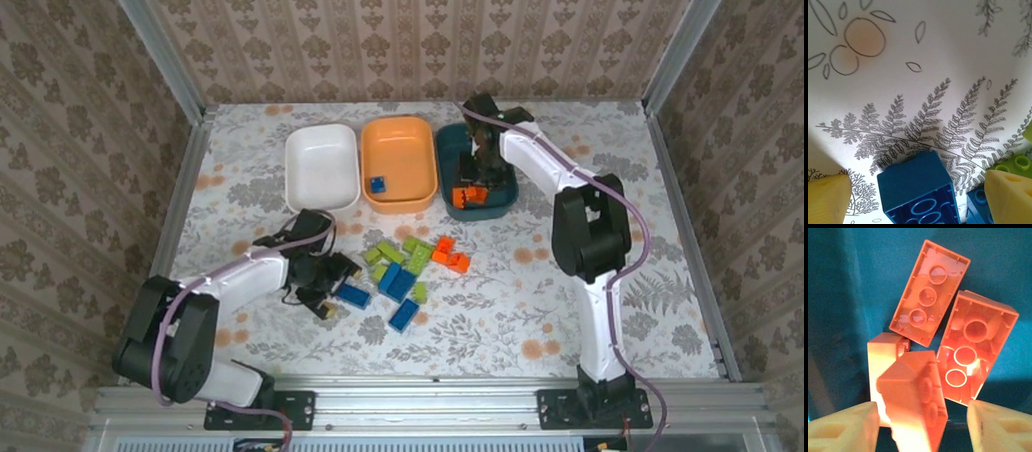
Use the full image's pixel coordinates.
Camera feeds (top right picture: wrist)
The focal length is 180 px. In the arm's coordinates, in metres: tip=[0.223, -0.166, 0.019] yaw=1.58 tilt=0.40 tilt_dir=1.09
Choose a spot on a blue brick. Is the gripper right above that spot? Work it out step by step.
Blue brick: pixel (917, 201)
Spot straight below the gripper: (917, 178)
Gap right in the image: about -0.005 m
Gap up in the image: about 0.003 m
Image right, in the arm's axes = (cos(yaw), sin(yaw)) = (cos(1.58), sin(1.58)) = (-0.009, 1.000)
Image up, in the arm's axes = (-sin(yaw), cos(yaw)) = (-1.000, -0.009)
Move = gap right * image right + gap up * image up = -0.005 * (-0.009, 1.000) + 0.003 * (-1.000, -0.009) = (-0.003, -0.005) m
Goal = tip + move = (0.223, -0.166) + (-0.003, -0.005) = (0.220, -0.171) m
Length of the move = sqrt((-0.003)^2 + (-0.005)^2) = 0.006 m
Lined up (within 0.02 m)? 0.006 < 0.02, so yes
